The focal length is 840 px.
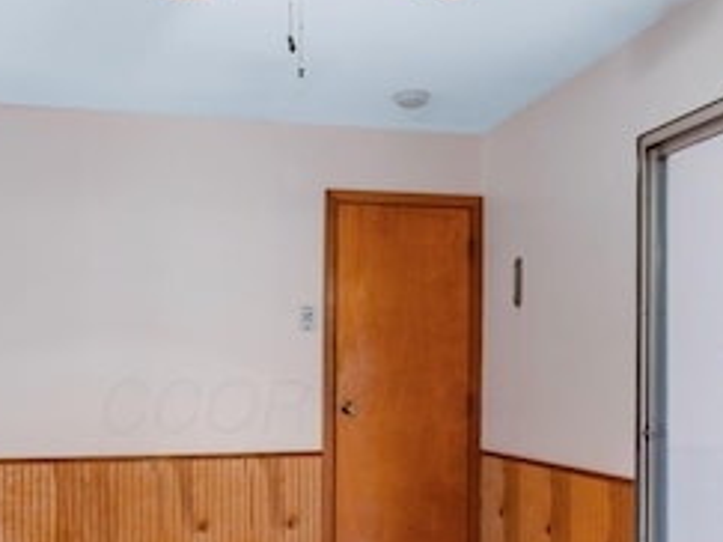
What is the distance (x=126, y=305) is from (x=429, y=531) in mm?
1881

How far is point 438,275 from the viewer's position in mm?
4358

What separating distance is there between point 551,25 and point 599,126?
0.51 metres

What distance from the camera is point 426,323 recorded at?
14.1 feet

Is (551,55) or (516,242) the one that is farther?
(516,242)

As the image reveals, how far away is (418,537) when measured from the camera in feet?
13.5

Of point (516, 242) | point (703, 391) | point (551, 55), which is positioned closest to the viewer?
point (703, 391)

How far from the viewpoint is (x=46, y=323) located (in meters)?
3.79

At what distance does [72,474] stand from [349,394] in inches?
54.6

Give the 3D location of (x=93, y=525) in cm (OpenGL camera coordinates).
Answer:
(-125, -118, -366)

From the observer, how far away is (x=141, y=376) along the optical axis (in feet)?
12.7

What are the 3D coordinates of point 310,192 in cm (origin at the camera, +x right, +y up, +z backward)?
(-27, 36, -423)

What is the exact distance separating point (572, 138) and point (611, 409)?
3.81ft

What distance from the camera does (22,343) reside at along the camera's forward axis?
3748 millimetres

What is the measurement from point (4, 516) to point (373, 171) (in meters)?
2.43

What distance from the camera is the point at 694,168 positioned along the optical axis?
3074 mm

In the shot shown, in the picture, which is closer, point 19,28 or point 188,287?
point 19,28

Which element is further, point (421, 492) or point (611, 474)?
point (421, 492)

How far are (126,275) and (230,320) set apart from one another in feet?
1.75

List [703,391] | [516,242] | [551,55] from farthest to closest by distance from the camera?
[516,242], [551,55], [703,391]

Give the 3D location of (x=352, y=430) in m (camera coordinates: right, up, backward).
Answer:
(-0.06, -0.81, -4.11)

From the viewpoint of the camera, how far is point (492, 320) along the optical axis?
4274 millimetres

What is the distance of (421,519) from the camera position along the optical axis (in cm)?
415
